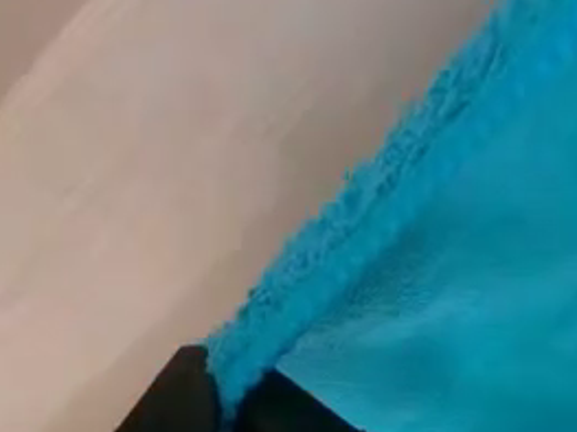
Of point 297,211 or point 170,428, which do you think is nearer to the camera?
point 170,428

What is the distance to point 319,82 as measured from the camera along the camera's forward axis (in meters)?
0.239

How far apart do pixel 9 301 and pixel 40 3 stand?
0.352 feet

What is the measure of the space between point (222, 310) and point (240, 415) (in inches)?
6.55

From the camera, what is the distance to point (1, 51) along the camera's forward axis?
0.786 ft

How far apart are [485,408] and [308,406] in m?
0.164

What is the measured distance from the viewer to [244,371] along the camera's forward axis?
96mm

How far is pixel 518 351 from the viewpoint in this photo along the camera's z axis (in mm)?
233

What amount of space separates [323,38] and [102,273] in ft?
0.357

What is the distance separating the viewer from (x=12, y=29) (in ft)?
0.783

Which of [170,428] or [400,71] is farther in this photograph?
[400,71]

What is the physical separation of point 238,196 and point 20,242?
81 millimetres

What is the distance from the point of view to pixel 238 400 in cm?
8.6

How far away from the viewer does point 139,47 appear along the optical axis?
23.9 centimetres

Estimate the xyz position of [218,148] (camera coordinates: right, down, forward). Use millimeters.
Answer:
(-24, -23, 242)

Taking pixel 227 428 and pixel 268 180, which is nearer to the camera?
pixel 227 428

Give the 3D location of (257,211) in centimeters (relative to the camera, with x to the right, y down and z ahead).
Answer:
(-1.1, -0.1, 24.4)

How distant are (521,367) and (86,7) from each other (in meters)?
0.182

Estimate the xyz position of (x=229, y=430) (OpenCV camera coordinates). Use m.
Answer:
(-0.007, 0.026, 0.083)

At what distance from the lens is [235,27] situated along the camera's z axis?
0.778 ft

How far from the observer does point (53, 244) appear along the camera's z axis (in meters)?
0.247
